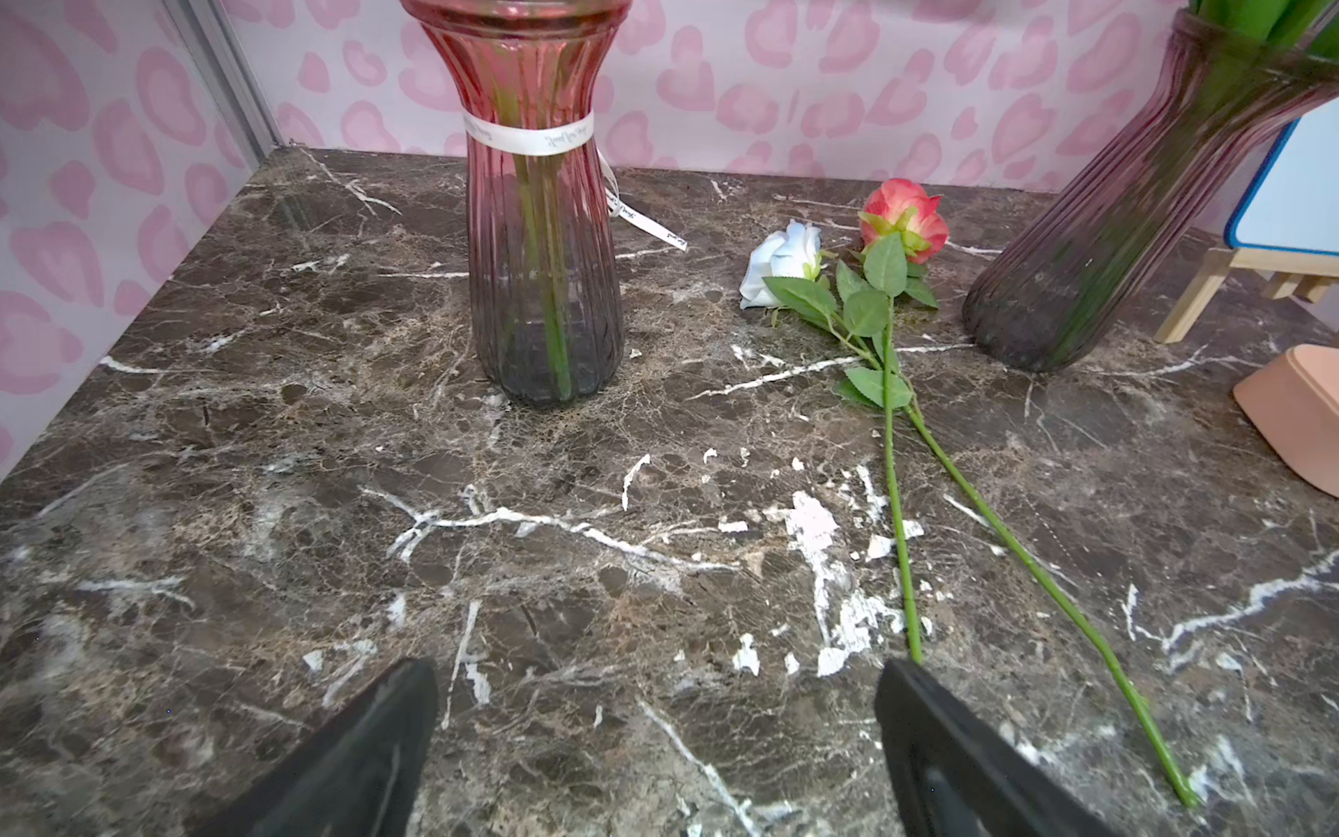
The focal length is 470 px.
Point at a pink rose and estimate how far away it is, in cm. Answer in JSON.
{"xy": [899, 207], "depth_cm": 44.0}
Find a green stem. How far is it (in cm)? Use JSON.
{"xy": [913, 411], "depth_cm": 36.1}
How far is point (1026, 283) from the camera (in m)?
0.373
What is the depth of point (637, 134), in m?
0.544
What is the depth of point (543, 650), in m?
0.240
